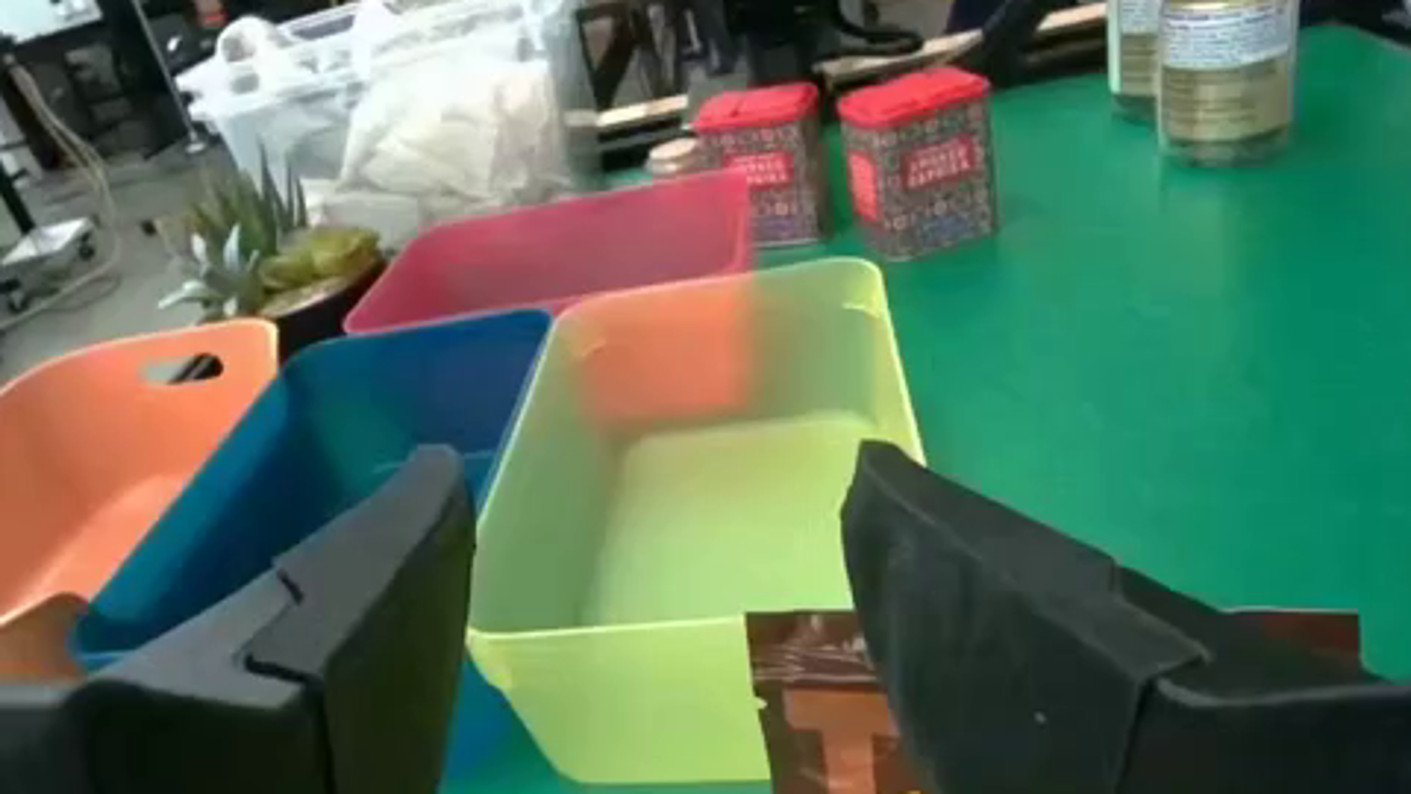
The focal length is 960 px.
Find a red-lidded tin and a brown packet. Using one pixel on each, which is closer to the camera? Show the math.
Red-lidded tin: at (921, 160), depth ≈ 51.2 cm
Brown packet: at (848, 789), depth ≈ 15.6 cm
Comparison: 15.6 < 51.2
Closer: brown packet
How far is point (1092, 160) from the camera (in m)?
0.575
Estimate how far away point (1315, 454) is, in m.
0.321
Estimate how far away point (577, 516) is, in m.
0.367
